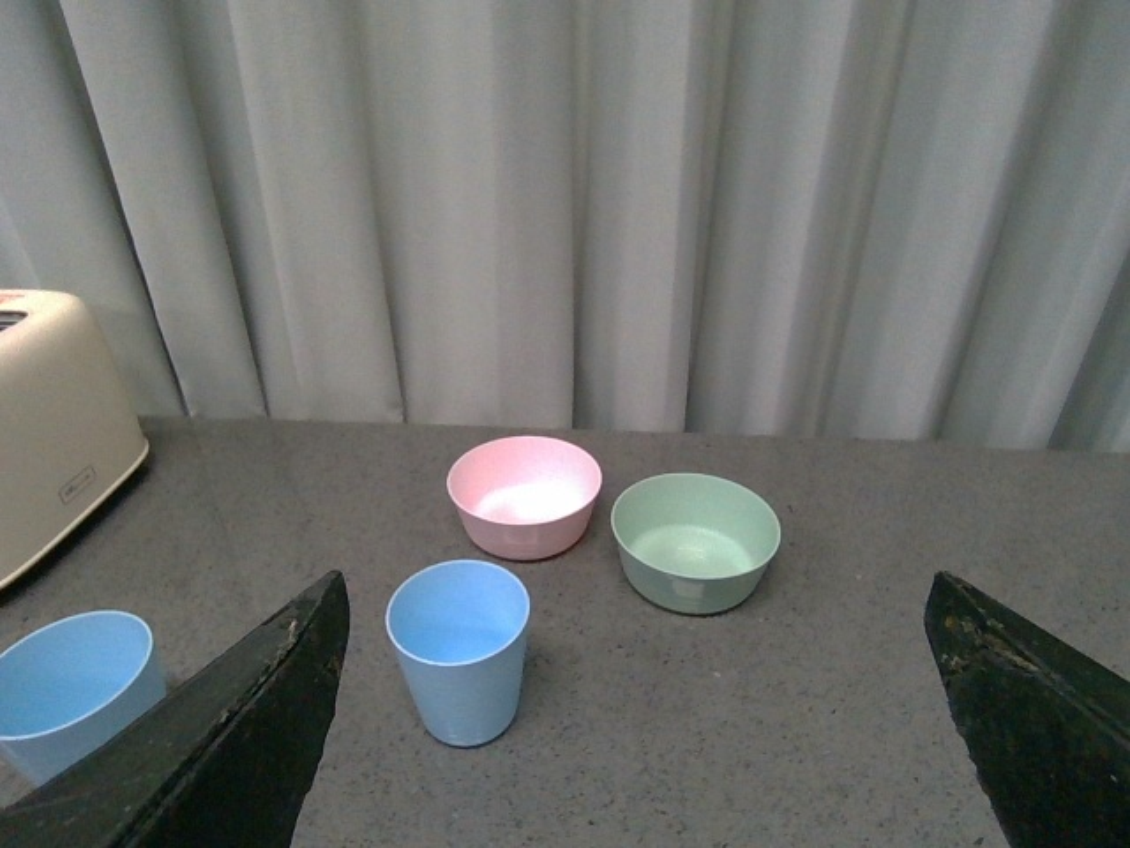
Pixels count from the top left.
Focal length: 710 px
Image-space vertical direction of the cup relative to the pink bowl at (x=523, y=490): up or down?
down

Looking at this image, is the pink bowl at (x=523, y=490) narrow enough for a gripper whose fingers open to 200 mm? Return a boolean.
true

